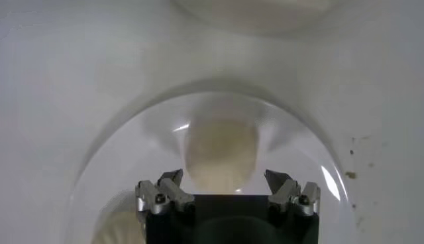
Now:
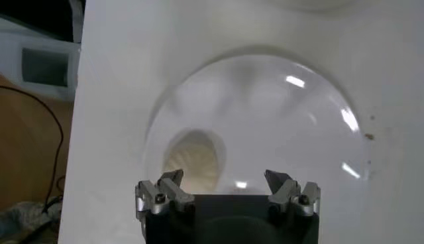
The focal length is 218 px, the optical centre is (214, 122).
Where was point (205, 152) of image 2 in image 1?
hidden
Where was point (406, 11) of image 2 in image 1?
[371, 30]
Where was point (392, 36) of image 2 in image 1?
[361, 57]
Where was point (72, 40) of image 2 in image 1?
hidden
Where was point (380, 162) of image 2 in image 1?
[367, 204]
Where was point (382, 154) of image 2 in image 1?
[368, 195]
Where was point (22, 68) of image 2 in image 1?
out of view
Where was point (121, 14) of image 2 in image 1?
[34, 51]
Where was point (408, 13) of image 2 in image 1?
[373, 32]
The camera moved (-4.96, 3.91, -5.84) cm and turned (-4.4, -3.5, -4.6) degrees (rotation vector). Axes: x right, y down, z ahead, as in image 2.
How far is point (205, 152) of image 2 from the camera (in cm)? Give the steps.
Match in image 1: hidden, so can't triangulate
Depth ≈ 31.2 cm
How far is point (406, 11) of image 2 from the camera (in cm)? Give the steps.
Match in image 1: (371, 30)
Lens distortion: small
Corrected for the turn = (371, 30) rotated by (4.4, 3.5, 4.6) degrees = (407, 19)
Disparity in y = 19 - 11 = 8 px, too small to triangulate
Depth ≈ 32.3 cm
